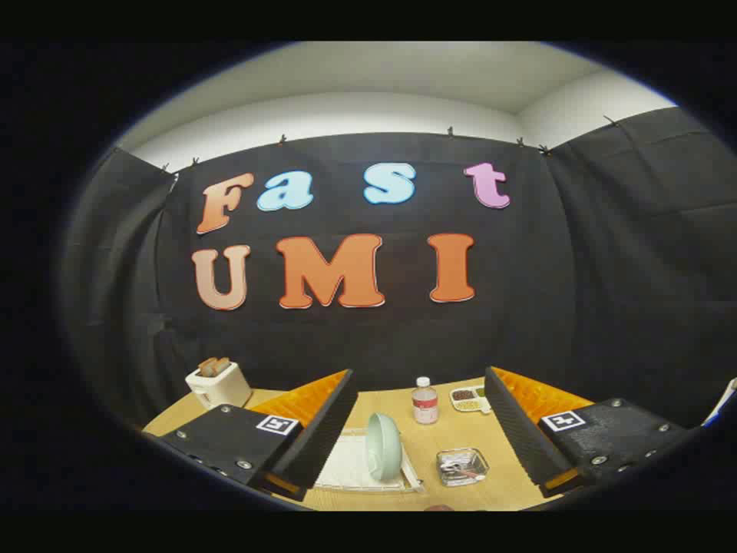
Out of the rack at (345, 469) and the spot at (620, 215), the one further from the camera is the spot at (620, 215).
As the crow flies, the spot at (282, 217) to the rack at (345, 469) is 85.1 cm.
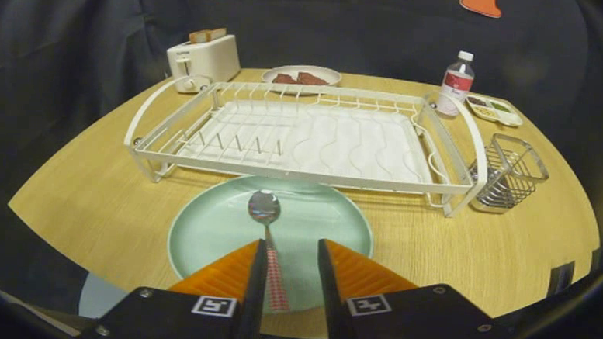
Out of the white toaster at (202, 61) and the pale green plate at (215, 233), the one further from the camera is the white toaster.
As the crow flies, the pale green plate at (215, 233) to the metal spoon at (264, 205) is 6.4 cm.
